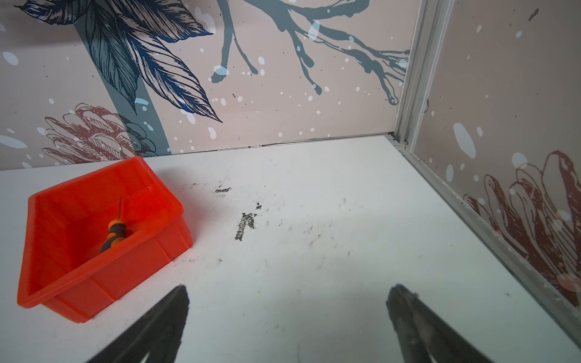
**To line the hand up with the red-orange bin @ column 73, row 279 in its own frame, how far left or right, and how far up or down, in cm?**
Shift 17.6 centimeters left and 5.7 centimeters down.

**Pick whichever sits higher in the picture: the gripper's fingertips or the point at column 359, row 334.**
The gripper's fingertips are higher in the picture.

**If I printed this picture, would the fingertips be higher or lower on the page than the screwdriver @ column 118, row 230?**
The fingertips are lower in the picture.

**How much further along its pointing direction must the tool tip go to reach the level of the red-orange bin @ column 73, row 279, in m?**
It's 0.055 meters.

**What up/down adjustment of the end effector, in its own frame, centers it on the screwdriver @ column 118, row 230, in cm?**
It's 8.4 centimeters down in the gripper's frame.

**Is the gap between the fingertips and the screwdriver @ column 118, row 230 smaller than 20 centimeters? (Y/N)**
N

